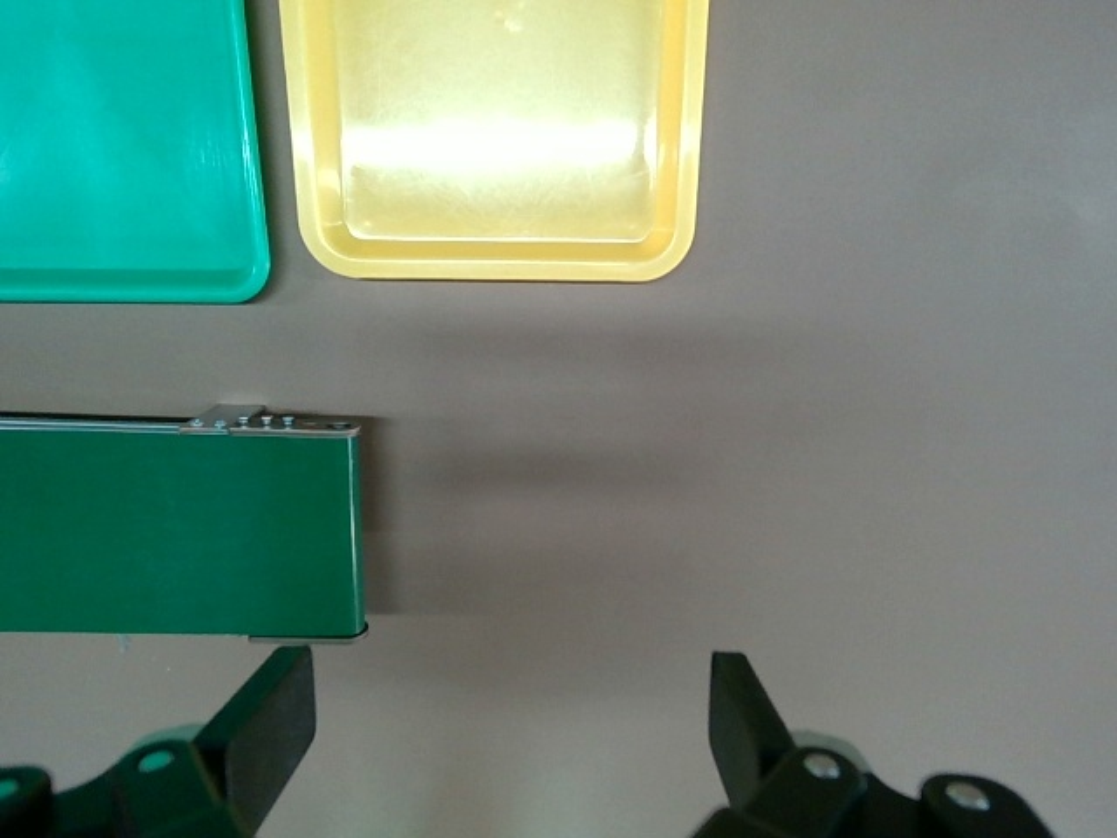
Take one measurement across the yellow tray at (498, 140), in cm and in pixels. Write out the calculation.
Actual span ~ 26.6 cm
Edge pixels: (292, 141), (700, 141)
Span in pixels = 700 - 292 = 408 px
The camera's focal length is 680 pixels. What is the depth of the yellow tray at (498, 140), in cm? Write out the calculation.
Distance = focal length * actual span / span in pixels = 680 * 26.6 / 408 = 44.3 cm
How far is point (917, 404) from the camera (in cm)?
52.4
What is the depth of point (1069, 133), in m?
0.474
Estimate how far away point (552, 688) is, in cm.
58.2
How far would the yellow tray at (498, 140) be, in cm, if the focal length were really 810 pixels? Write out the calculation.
Distance = focal length * actual span / span in pixels = 810 * 26.6 / 408 = 52.8 cm
